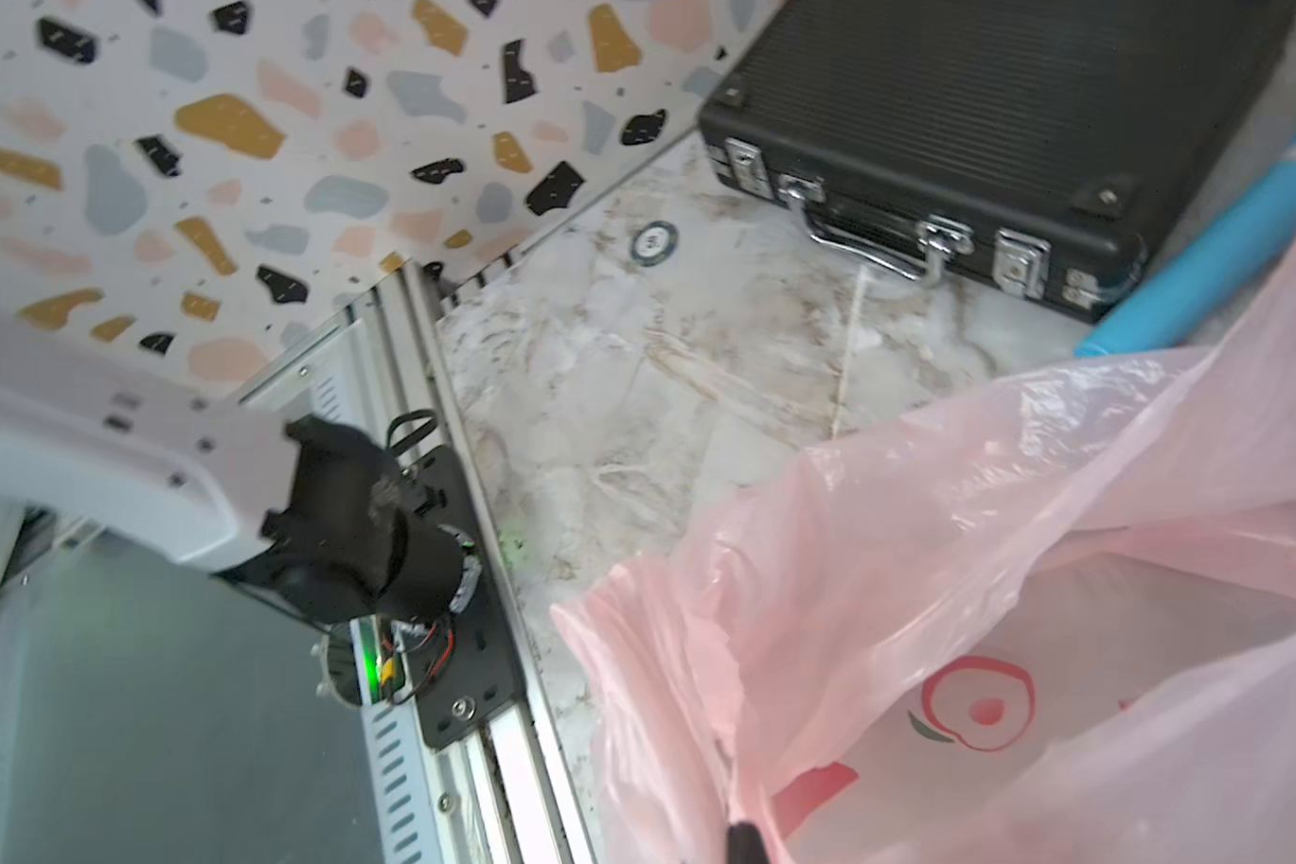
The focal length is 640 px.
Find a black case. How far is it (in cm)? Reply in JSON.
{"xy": [1010, 100], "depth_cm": 35.6}
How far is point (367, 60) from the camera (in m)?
0.475
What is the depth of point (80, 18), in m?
0.398
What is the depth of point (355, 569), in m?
0.331
